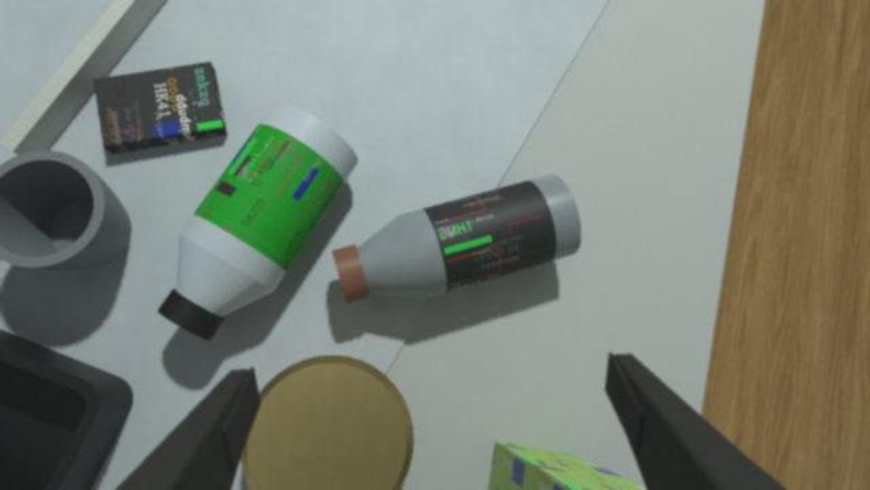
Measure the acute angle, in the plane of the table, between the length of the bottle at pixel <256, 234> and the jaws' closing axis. 58 degrees
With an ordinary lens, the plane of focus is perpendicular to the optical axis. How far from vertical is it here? 77 degrees
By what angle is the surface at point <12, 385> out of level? 0 degrees
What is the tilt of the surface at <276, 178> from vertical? 81 degrees
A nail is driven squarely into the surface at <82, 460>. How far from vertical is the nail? 90 degrees
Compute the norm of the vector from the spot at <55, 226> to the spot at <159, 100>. 90 mm
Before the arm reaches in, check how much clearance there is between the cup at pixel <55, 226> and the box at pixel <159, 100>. 21 mm
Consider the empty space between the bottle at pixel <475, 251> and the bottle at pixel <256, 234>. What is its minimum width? 14 mm
